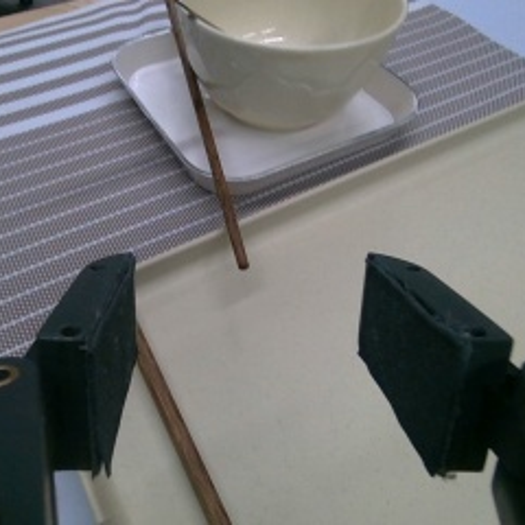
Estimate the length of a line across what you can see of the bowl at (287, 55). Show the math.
Physical span ≈ 9.5 cm
Edges: (193, 65), (379, 65)
Span in pixels = 379 - 193 = 186 px
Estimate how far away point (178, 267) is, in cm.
21.3
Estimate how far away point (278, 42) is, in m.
0.303
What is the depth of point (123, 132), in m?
0.282
